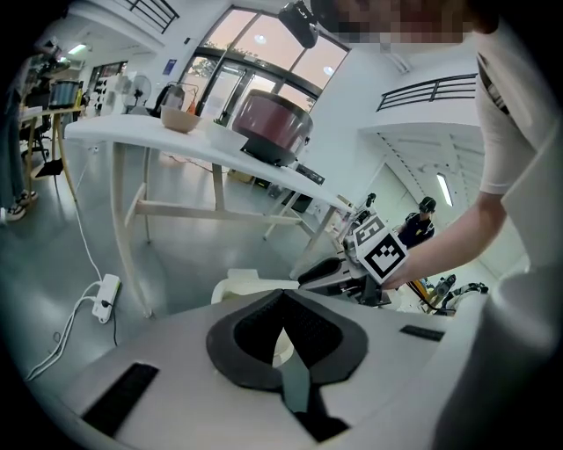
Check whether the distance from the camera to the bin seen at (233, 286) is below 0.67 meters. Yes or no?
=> yes
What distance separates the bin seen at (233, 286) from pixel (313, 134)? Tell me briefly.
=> Taking depth into account, the bin seen at (233, 286) and pixel (313, 134) are 3.44 meters apart.
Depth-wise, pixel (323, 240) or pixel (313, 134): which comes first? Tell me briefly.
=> From the camera's viewpoint, the closer of pixel (323, 240) and pixel (313, 134) is pixel (323, 240).
